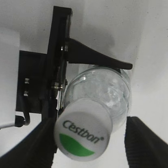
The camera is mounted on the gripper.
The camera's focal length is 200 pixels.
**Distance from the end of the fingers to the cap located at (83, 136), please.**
The distance from the fingertips to the cap located at (83, 136) is 1.4 centimeters.

